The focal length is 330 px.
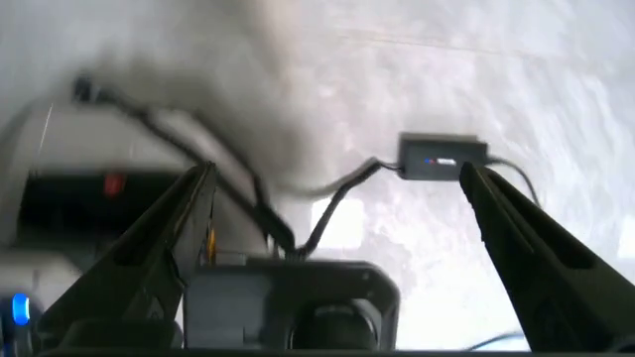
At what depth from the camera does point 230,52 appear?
71.9 cm

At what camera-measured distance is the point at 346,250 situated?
31.59 inches

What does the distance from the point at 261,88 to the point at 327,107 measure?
156mm

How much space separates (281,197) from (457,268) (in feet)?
1.571

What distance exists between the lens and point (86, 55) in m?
0.709

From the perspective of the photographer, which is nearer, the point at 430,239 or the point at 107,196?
the point at 107,196

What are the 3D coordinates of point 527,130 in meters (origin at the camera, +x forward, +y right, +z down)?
(0.776, 0.506, -0.110)

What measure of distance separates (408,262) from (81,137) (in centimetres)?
72.6

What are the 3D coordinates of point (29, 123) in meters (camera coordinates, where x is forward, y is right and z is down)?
(0.498, -0.442, -0.081)

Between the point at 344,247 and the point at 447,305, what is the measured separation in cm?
31.1

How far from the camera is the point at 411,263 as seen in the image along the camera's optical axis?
81.4cm

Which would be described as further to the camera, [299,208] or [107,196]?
[299,208]

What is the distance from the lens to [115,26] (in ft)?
2.309

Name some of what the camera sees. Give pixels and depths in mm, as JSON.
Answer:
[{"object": "small black box", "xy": [443, 157], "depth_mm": 708}]

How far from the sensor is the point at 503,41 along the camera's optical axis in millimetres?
742

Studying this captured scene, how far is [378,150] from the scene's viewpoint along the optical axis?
0.761 metres

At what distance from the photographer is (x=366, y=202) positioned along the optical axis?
77.9 centimetres
